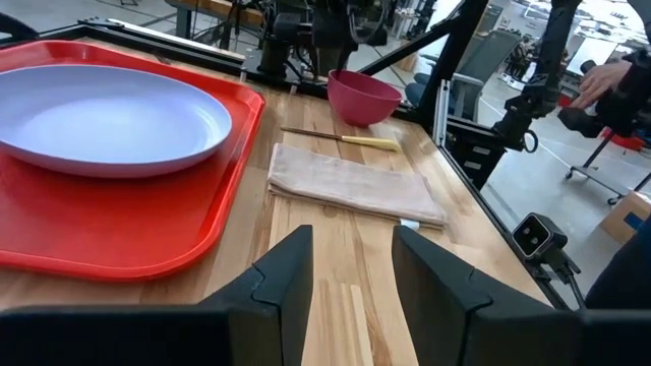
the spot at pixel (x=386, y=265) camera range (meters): 0.340
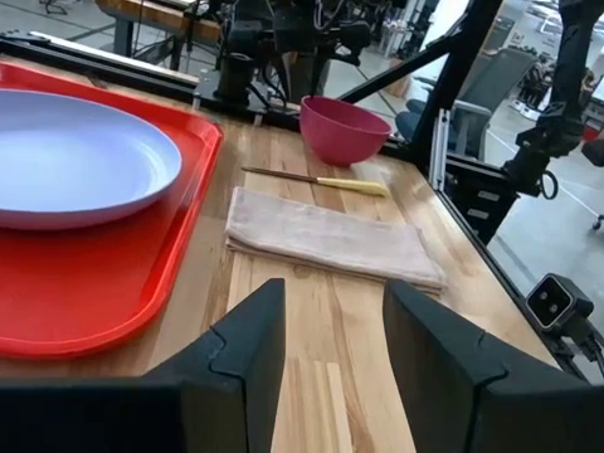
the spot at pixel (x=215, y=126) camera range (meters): 0.576
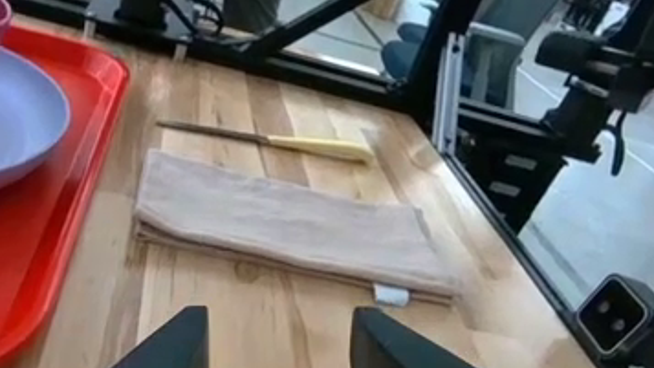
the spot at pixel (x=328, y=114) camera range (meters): 0.706
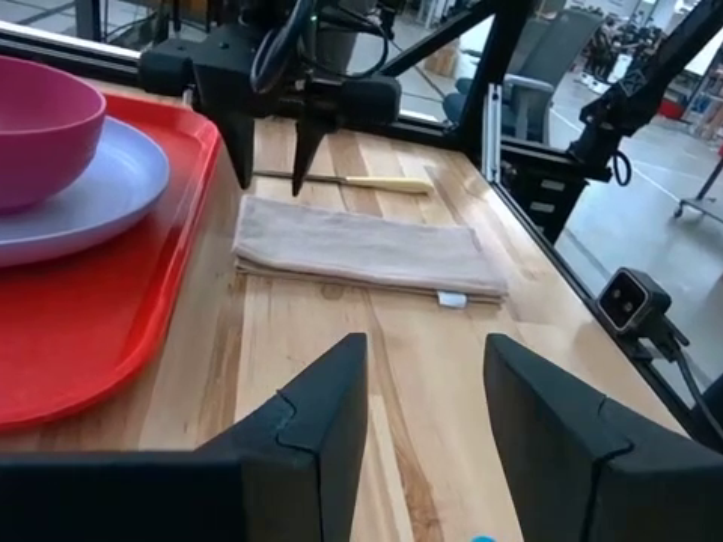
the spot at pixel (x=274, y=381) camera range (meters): 0.297
